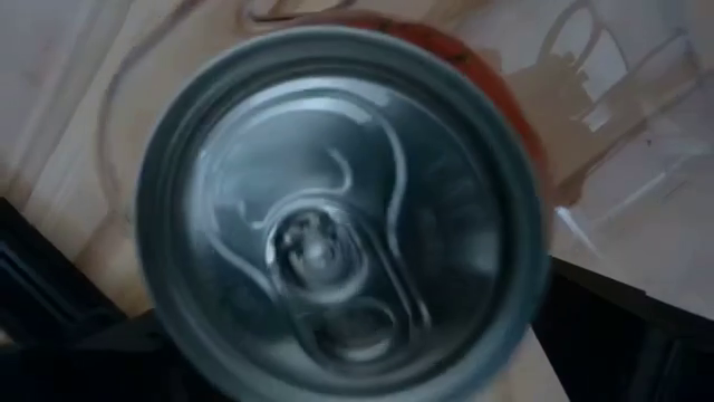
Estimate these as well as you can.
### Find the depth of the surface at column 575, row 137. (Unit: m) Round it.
around 0.15m

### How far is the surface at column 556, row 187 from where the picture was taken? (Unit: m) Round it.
around 0.16m

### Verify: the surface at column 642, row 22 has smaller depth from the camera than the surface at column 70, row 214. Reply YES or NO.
YES

